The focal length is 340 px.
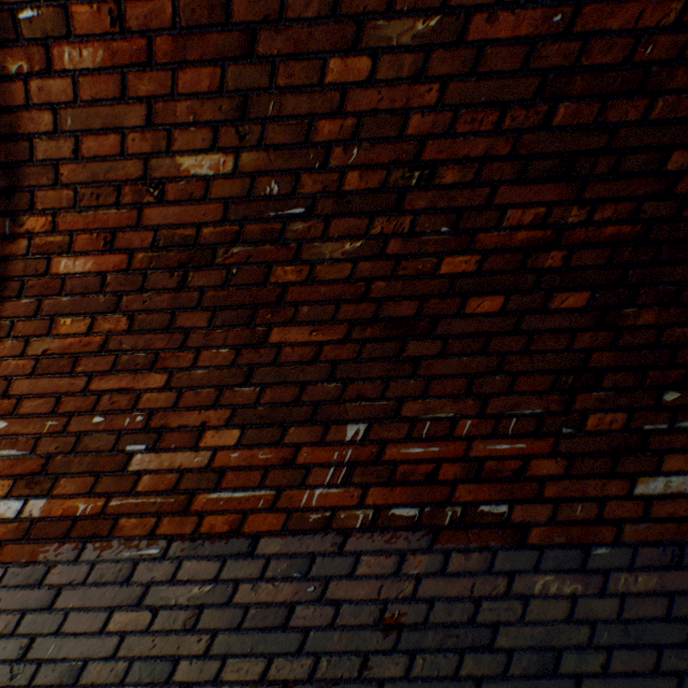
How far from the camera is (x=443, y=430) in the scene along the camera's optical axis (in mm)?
1406

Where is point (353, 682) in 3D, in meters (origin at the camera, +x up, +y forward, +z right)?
(-1.22, 1.24, 0.03)

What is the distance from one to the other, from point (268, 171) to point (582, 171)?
1.20m

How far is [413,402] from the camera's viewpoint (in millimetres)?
1423

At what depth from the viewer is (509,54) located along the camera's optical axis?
1166 millimetres

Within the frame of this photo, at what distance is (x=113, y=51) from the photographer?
1160 millimetres

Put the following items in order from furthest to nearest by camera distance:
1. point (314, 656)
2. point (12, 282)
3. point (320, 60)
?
point (12, 282)
point (314, 656)
point (320, 60)

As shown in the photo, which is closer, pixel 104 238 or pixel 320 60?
pixel 320 60

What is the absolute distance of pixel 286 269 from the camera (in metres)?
1.43

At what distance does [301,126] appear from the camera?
1.26m

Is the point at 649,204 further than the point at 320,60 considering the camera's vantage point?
Yes

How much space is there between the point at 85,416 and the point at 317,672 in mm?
1356

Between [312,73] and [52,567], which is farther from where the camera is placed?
[52,567]

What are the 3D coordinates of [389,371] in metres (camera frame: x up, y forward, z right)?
(-0.11, 1.44, 0.19)

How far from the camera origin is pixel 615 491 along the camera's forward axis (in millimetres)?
1343

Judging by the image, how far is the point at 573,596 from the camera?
4.19 feet

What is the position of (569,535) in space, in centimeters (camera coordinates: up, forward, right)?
(-74, 132, 86)

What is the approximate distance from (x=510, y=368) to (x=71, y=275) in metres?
1.88

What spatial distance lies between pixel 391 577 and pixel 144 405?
3.99 feet

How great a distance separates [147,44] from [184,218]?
550 millimetres

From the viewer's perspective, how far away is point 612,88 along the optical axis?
3.98ft

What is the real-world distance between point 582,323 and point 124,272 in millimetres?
1916

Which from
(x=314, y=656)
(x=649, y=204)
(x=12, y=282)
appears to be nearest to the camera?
(x=314, y=656)
